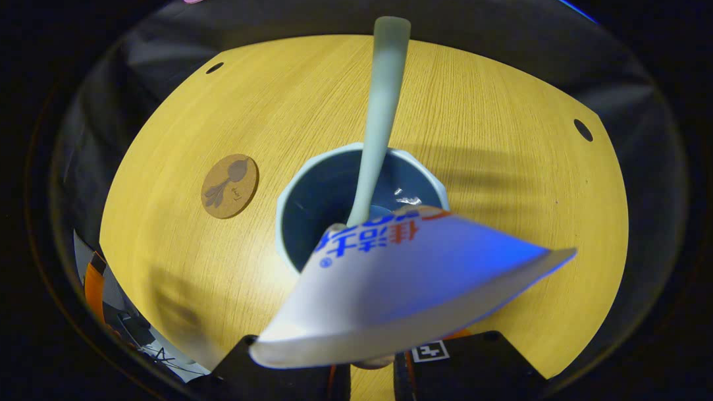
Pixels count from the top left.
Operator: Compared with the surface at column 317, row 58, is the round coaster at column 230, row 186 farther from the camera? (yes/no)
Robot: No.
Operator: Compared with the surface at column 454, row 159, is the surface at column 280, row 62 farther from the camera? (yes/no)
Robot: Yes.
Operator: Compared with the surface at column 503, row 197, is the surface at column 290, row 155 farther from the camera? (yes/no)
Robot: Yes.
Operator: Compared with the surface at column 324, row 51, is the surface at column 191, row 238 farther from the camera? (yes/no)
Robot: No.
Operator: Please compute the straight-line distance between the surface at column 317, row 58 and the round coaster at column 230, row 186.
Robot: 281 mm.
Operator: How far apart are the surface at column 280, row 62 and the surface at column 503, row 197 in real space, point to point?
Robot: 429 mm.
